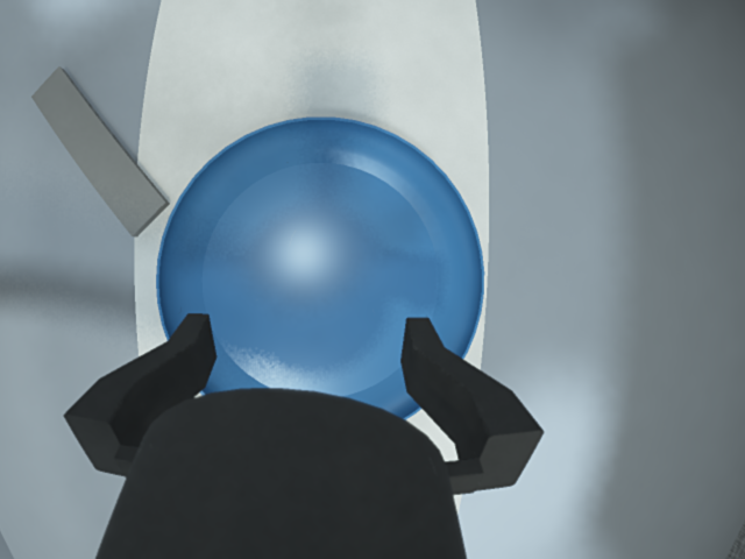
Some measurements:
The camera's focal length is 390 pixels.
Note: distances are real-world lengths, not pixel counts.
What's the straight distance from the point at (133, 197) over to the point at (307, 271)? Around 10.8cm
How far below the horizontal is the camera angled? Around 78°
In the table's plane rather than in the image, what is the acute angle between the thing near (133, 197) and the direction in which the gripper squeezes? Around 48°
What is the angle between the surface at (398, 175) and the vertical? Around 64°
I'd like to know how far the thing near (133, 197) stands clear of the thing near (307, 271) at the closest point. Around 1.3cm
